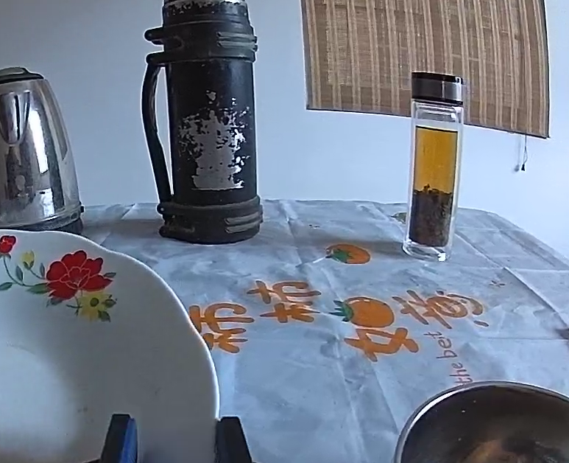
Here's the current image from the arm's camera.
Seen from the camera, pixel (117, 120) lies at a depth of 1.72 m.
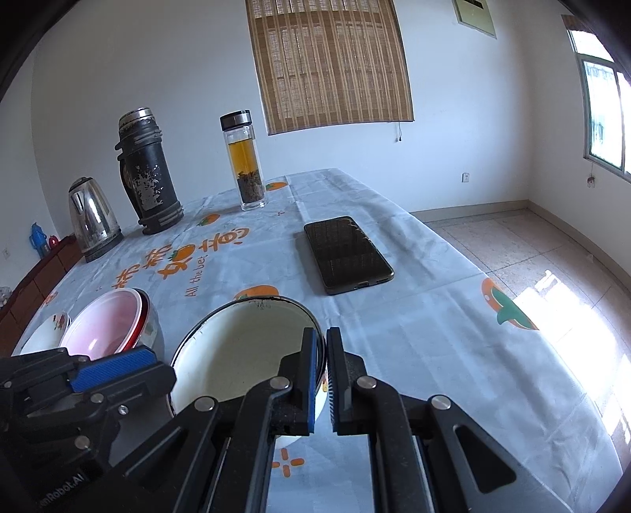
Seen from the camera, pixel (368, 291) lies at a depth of 0.24 m.
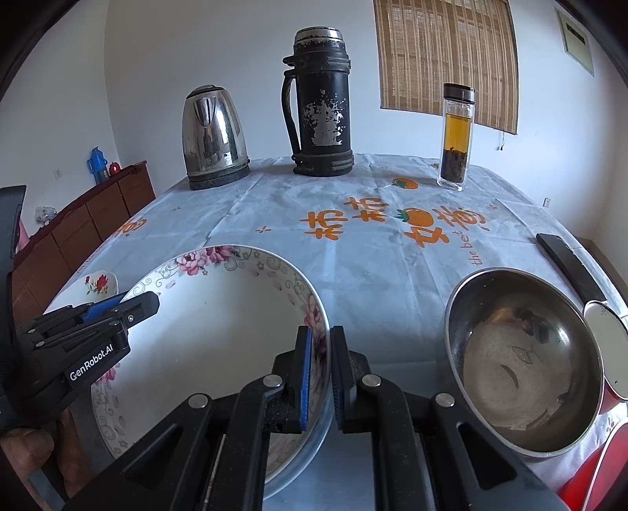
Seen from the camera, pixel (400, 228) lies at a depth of 0.29 m.
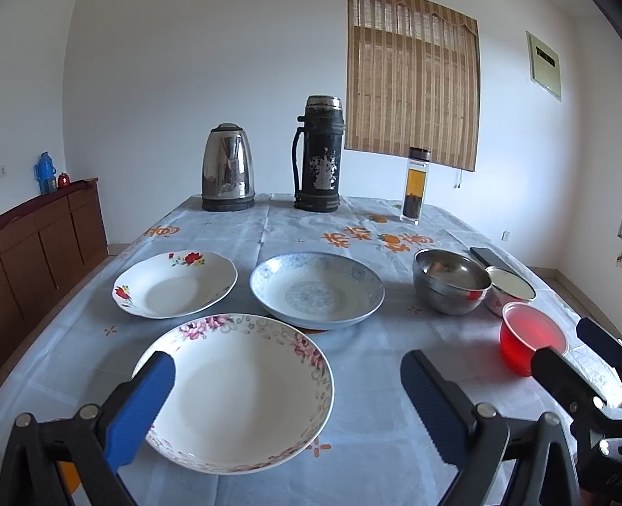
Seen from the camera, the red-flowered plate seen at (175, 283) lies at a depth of 0.37 m.
